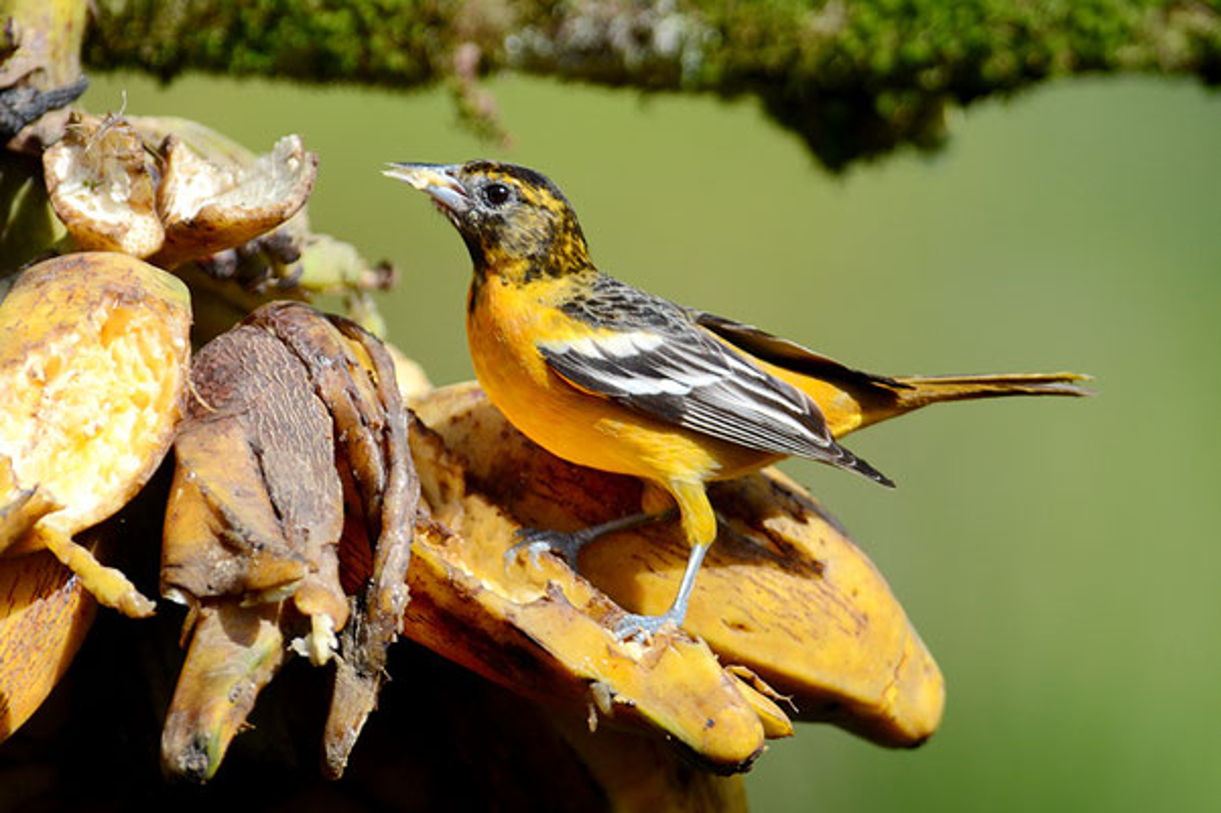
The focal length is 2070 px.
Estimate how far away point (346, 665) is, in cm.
35.3
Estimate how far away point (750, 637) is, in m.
0.41
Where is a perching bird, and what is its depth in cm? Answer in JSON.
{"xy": [649, 362], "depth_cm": 50.4}
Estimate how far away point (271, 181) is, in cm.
38.9
